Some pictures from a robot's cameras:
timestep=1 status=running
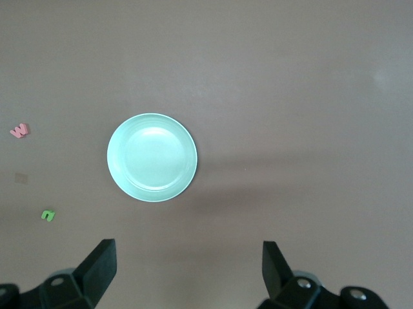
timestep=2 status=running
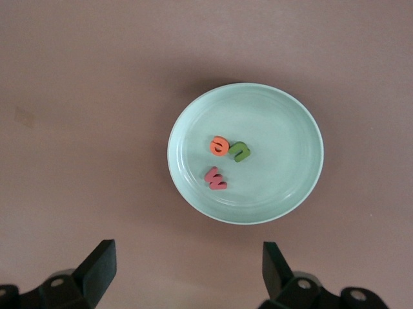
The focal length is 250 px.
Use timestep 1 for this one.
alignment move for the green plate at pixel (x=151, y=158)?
Slide 0.113 m to the left and 0.007 m up.
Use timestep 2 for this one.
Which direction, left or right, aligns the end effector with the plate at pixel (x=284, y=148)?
Right, that's it.
